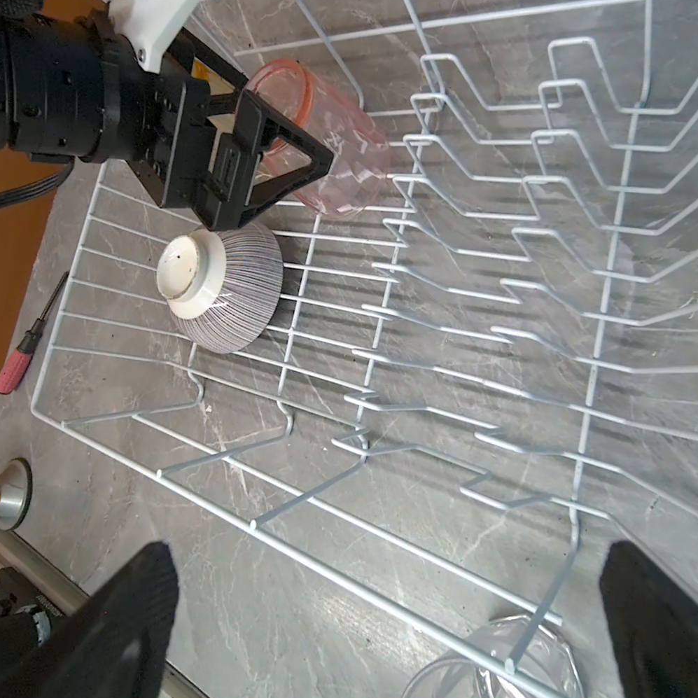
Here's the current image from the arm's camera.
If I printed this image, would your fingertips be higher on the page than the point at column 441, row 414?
No.
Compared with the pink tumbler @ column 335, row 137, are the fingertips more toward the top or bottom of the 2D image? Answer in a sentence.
The fingertips are nearer the bottom of the 2D image than the pink tumbler @ column 335, row 137.
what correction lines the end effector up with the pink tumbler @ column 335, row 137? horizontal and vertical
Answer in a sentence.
The horizontal and vertical correction to target the pink tumbler @ column 335, row 137 is 0.037 m left and 0.034 m up.
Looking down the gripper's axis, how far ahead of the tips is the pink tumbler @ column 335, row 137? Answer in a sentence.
Measured along the approach axis, the fingertips are short of the pink tumbler @ column 335, row 137 by 0.266 m.
